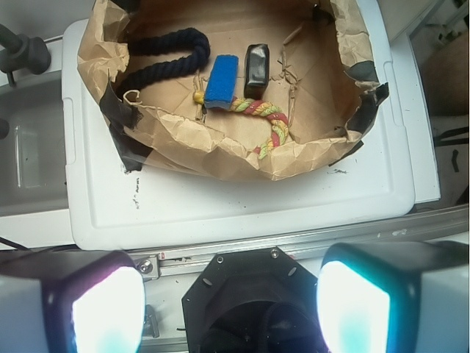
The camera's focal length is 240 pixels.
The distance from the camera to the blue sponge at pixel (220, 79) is 25.7 cm.
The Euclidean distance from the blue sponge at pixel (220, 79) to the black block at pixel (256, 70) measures 3.9 cm.
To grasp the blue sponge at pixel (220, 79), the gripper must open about 2.8 cm.
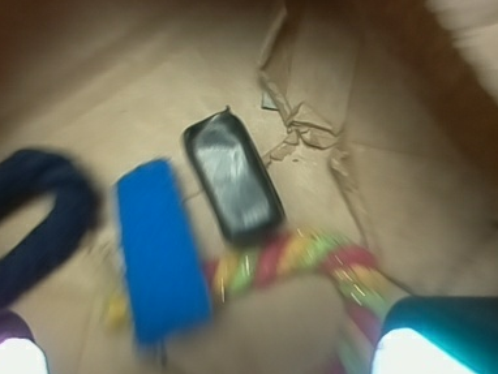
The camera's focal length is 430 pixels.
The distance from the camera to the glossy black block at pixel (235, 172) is 15.6 cm.
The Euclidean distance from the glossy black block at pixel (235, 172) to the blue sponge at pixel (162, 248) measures 3.9 cm.
